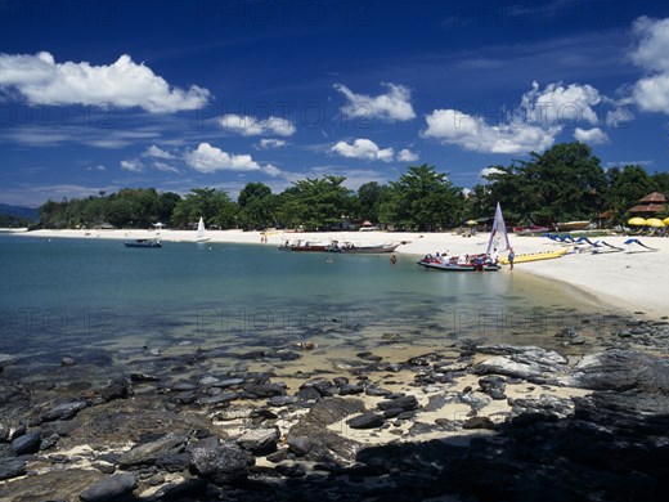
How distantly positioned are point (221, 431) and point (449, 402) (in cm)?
485

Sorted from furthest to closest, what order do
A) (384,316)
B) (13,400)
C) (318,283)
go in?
(318,283) > (384,316) > (13,400)

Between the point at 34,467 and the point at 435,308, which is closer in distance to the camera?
the point at 34,467

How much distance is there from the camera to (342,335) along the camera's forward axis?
20172mm

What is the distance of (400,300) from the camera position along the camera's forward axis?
30.0 metres

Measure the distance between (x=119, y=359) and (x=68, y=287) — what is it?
25994 mm

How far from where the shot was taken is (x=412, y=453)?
8456mm

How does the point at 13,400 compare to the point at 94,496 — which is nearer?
the point at 94,496

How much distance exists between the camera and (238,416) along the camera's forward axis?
1081cm

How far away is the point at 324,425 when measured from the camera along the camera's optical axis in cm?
1000

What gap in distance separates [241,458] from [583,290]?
96.4 ft

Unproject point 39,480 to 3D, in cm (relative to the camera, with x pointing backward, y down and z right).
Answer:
(-775, 347, -446)

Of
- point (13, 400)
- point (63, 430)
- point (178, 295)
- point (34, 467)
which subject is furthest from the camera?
point (178, 295)

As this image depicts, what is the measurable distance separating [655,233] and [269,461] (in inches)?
2789

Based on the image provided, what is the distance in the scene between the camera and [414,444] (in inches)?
347

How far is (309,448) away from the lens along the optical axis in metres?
8.66

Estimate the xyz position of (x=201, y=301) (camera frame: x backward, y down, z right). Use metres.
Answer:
(-30.63, 3.01, -7.89)

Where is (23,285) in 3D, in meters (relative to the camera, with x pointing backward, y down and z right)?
(-41.11, 2.74, -24.89)

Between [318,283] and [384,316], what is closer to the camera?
[384,316]

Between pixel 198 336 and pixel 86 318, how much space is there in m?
8.05

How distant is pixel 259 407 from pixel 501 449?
5.33 m

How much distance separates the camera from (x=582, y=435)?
351 inches

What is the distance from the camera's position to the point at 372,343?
18.7 meters
